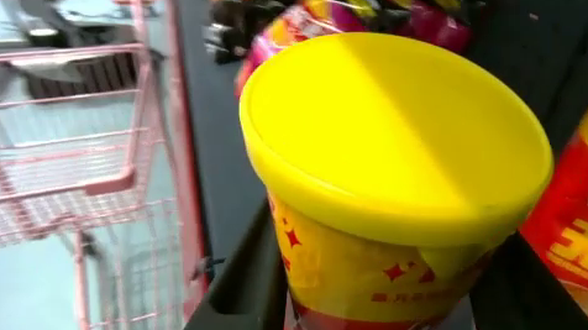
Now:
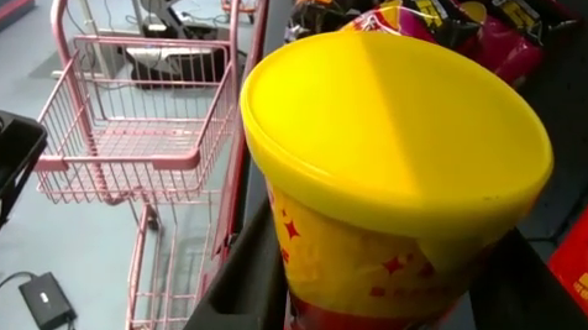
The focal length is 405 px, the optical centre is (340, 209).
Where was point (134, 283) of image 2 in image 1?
[83, 315]
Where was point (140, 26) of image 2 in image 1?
[21, 32]
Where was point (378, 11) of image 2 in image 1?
[307, 5]
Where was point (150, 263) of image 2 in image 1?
[96, 291]
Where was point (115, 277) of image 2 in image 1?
[59, 313]
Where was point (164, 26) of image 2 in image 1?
[54, 30]
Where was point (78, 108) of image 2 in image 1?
out of view
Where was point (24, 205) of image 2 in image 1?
out of view
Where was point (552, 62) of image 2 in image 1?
[479, 38]
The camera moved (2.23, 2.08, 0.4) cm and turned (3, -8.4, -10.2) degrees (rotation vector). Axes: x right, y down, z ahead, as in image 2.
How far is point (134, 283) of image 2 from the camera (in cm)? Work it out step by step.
In image 1: (83, 315)
Lens distortion: small
Corrected for the turn = (83, 315) rotated by (-3, 8.4, 10.2) degrees = (142, 289)
Shift in x = 142 - 134 = 8 px, too small to triangulate
Estimated depth ≈ 124.1 cm
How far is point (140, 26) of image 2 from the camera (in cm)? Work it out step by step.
In image 1: (21, 32)
Lens distortion: small
Corrected for the turn = (21, 32) rotated by (-3, 8.4, 10.2) degrees = (143, 28)
Shift in x = 143 - 140 = 3 px, too small to triangulate
Estimated depth ≈ 253.6 cm
